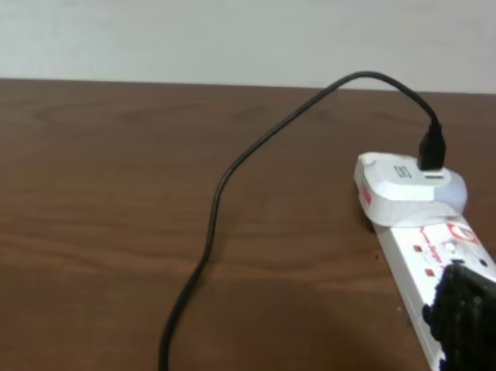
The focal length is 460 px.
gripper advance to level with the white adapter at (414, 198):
0.203 m
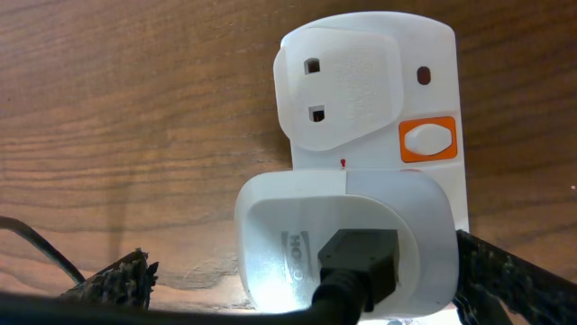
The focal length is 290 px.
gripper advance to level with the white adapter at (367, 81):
0.038 m
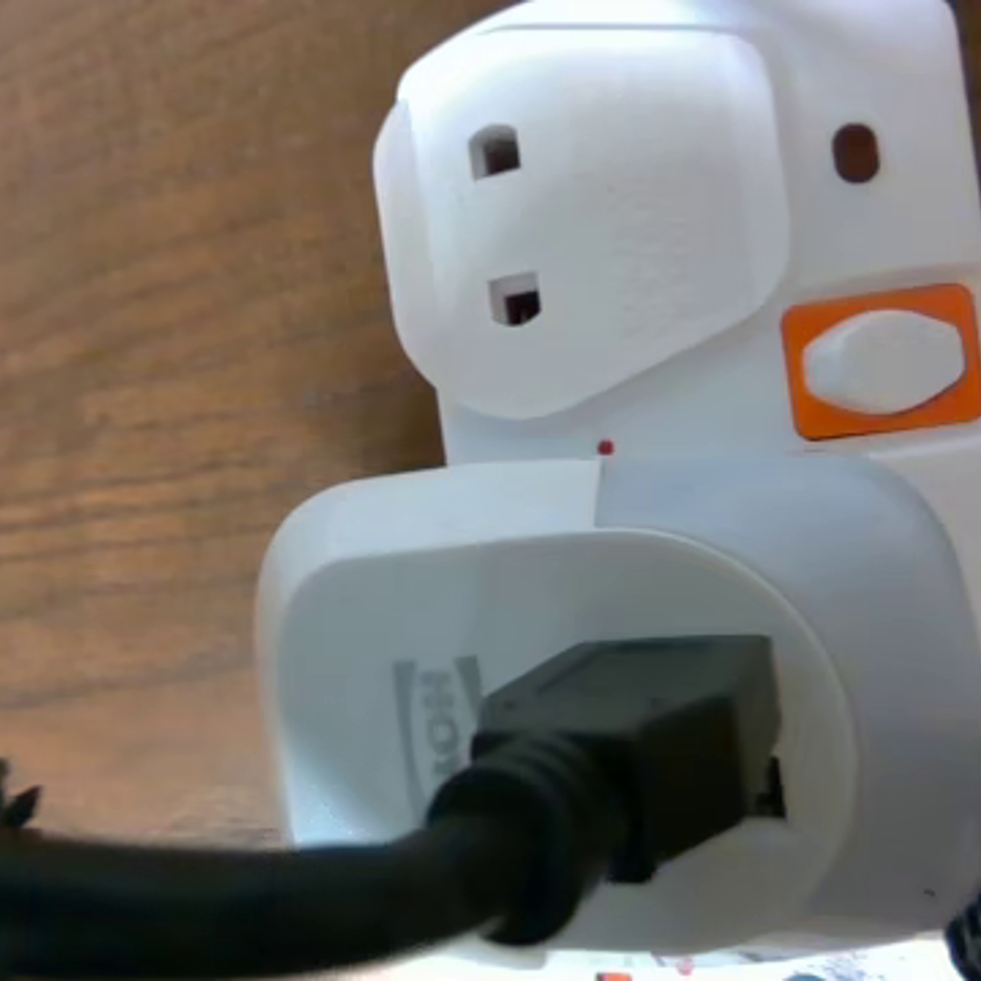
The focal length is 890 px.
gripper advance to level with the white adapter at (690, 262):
0.030 m
